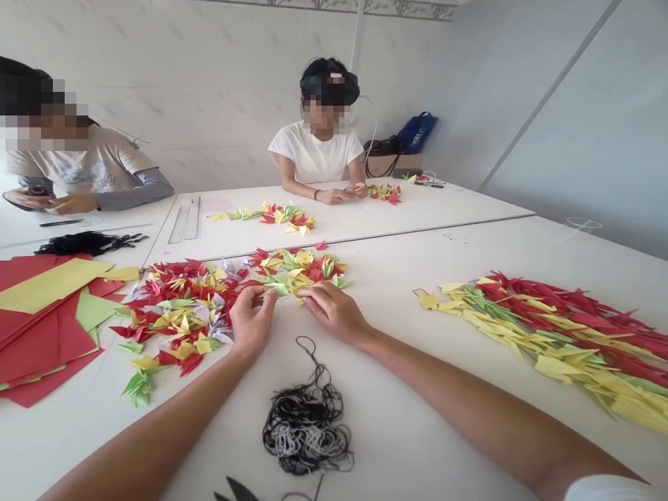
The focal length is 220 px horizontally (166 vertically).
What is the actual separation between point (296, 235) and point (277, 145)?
2.006ft

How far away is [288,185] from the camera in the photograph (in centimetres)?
92.8

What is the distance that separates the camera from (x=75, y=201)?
0.58 meters

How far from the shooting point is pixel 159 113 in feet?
4.48

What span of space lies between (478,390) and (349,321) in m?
0.18

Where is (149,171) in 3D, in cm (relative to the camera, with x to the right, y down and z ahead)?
(-71.3, -40.4, 76.4)

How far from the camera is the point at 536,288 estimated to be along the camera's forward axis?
0.51m

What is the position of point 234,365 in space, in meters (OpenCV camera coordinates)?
(-0.128, 0.194, 0.265)

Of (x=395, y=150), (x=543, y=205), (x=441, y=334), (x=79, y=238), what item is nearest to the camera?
(x=441, y=334)

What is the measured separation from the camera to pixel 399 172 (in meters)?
1.19

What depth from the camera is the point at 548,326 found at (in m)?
0.43

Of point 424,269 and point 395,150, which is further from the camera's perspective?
point 395,150

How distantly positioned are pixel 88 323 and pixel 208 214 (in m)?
0.50

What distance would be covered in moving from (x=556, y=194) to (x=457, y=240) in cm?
82.8

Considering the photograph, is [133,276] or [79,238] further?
[79,238]

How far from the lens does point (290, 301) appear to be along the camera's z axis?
1.366 feet

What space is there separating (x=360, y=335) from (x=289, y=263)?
0.26 m

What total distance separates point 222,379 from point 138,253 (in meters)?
0.49

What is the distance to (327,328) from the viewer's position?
336 mm

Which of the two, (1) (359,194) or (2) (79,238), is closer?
(2) (79,238)

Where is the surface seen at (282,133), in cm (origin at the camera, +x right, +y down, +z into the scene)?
(-21.8, -64.0, 88.9)

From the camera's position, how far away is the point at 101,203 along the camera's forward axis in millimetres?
659

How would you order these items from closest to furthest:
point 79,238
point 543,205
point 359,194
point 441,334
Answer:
point 441,334 → point 79,238 → point 359,194 → point 543,205
